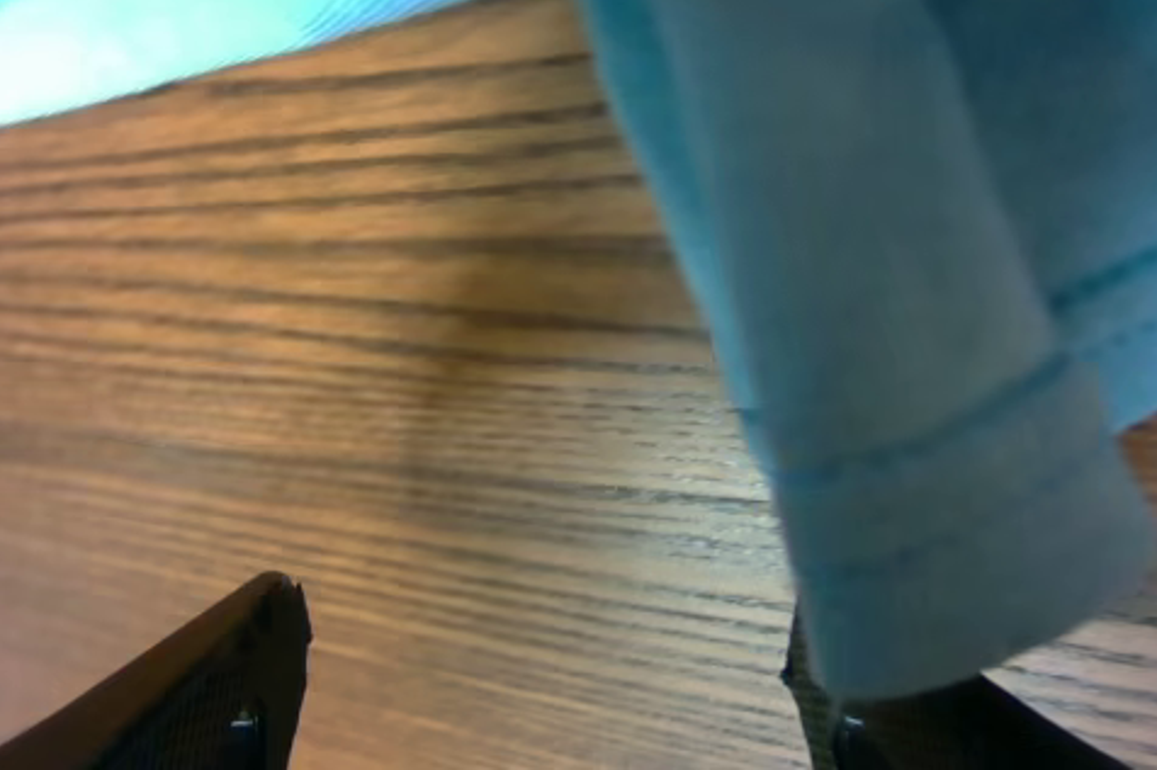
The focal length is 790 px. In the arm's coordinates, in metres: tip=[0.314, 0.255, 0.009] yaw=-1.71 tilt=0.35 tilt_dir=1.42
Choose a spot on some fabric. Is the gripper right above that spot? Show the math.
Fabric: at (973, 105)
Where the gripper would land: (592, 525)
Gap right in the picture ≈ 0.036 m
Gap up in the picture ≈ 0.061 m
Picture right, in the arm's axes = (cos(yaw), sin(yaw)) = (cos(-1.71), sin(-1.71)) = (-0.139, -0.990)
Picture up, in the arm's axes = (-sin(yaw), cos(yaw)) = (0.990, -0.139)
Move = gap right × picture right + gap up × picture up = 0.036 × (-0.139, -0.990) + 0.061 × (0.990, -0.139) = (0.055, -0.044) m
New position = tip + move = (0.314, 0.255) + (0.055, -0.044) = (0.369, 0.211) m
Length of the move = √(0.055² + (-0.044)²) = 0.070 m
Lined up (within 0.02 m)? 0.070 ≥ 0.02, so no
